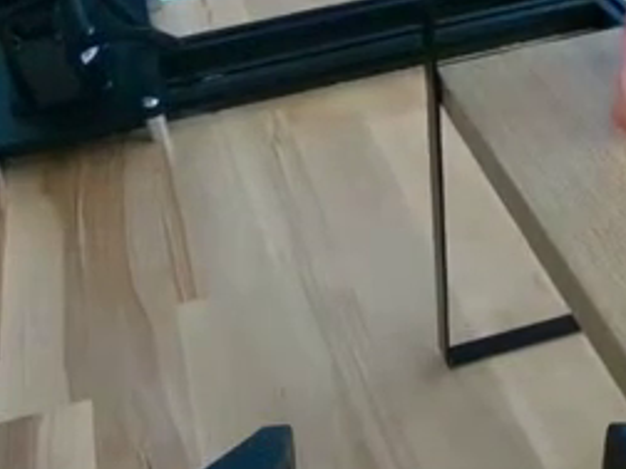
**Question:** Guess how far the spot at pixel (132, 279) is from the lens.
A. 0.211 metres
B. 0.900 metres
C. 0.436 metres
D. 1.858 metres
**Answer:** C.

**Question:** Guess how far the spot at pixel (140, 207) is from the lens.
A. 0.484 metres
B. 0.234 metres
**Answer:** A.

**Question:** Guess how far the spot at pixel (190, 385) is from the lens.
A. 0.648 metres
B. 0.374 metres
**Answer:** B.

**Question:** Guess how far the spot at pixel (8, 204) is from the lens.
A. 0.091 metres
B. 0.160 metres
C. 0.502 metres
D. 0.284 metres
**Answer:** C.

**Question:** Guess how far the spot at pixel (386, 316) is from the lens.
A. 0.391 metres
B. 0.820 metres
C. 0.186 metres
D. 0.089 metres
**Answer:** A.

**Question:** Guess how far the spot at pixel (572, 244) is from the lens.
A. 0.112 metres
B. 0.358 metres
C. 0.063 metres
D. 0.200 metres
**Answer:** D.

